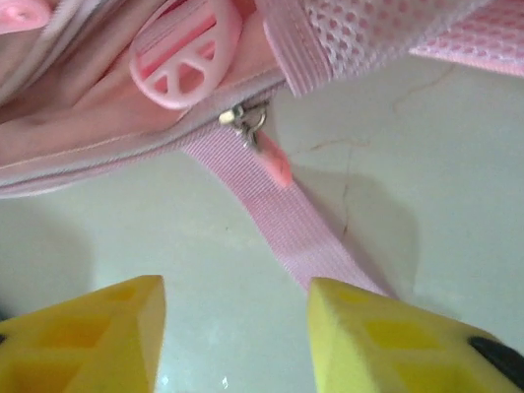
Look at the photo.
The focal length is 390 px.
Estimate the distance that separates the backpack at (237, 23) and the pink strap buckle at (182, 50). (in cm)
1.7
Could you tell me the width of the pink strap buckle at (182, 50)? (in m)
0.034
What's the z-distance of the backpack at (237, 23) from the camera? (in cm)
10.4
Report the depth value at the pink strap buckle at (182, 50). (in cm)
10.4
